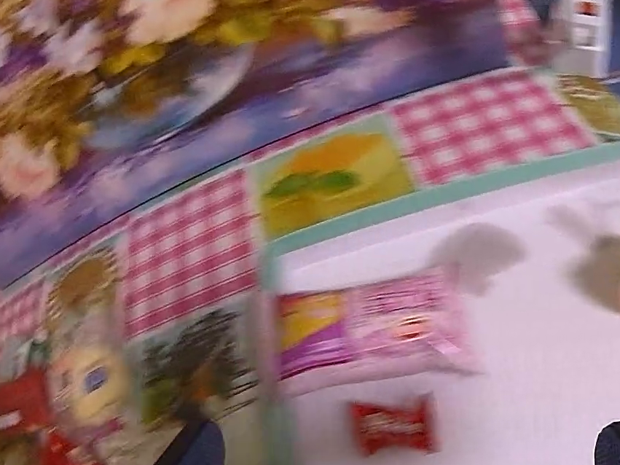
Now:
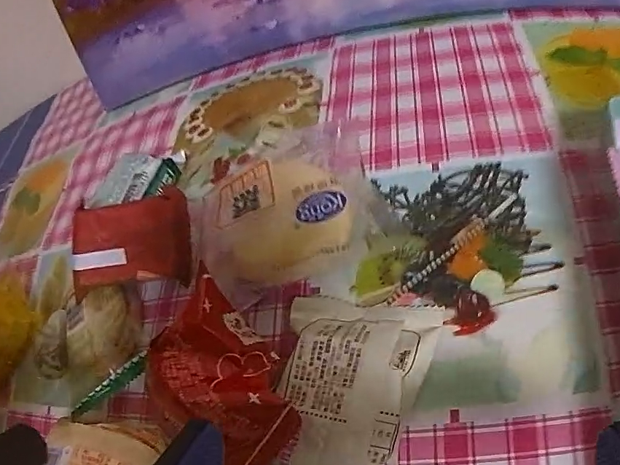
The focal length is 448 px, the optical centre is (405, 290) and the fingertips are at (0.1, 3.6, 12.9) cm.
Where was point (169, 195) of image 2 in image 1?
[33, 374]
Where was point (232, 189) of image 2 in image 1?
[58, 370]
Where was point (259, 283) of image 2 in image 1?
[89, 426]
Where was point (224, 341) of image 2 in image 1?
out of view
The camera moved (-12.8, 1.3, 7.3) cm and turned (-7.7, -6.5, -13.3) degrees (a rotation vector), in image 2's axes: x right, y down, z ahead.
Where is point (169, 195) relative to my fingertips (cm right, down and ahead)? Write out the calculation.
In image 1: (33, 374)
Lens distortion: too large to triangulate
Depth by eye ≈ 19.6 cm
Right of the camera ≈ -11.7 cm
Down from the camera ≈ -4.7 cm
Offset = (right, down, depth) − fingertips = (-11.7, -4.7, 19.6) − (0.1, 3.6, 12.9) = (-11.8, -8.3, 6.7) cm
If I closed now, would that point be between the fingertips? no
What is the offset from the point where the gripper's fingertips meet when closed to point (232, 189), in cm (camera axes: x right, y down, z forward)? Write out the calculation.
In image 1: (58, 370)
Lens distortion: too large to triangulate
Depth by eye ≈ 17.7 cm
Right of the camera ≈ -7.4 cm
Down from the camera ≈ -4.3 cm
Offset = (right, down, depth) − fingertips = (-7.4, -4.3, 17.7) − (0.1, 3.6, 12.9) = (-7.5, -7.9, 4.8) cm
If I closed now, would that point be between the fingertips? no
